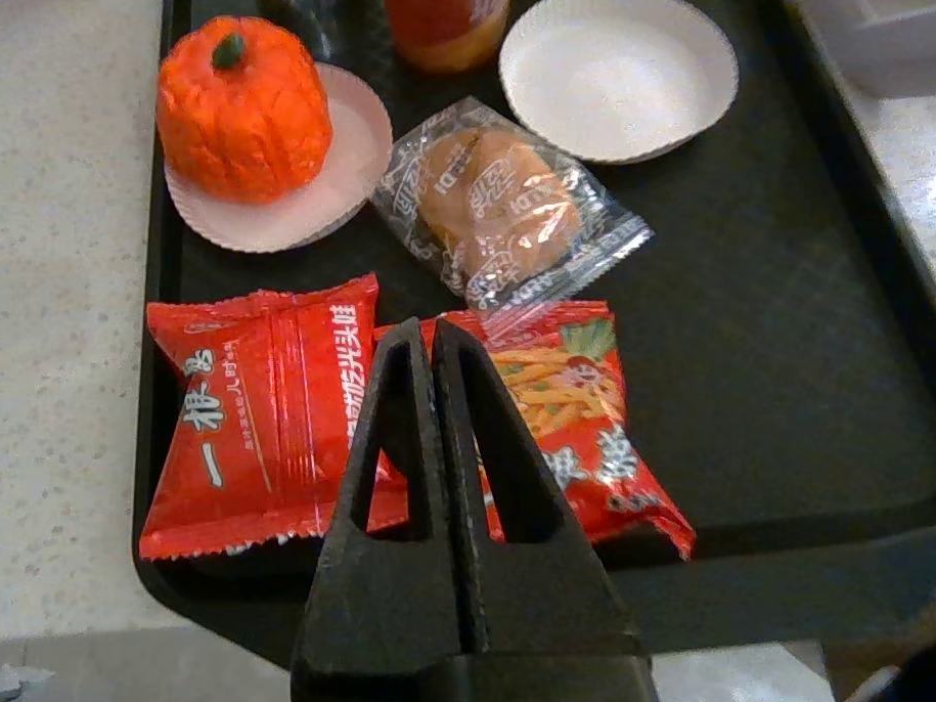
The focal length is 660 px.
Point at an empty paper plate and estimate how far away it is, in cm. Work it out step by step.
Pixel: (618, 72)
Edges: (500, 78), (739, 78)
Apparent size = 739 − 500 = 239 px
Physical size ≈ 10.4 cm
Depth = focal length × physical size / apparent size = 660 × 10.4 / 239 = 28.7 cm
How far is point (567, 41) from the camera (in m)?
0.315
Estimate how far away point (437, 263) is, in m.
0.270
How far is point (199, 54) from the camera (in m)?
0.271
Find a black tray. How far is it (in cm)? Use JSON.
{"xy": [791, 350], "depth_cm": 24.6}
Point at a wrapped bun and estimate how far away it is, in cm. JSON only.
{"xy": [498, 202], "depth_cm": 25.3}
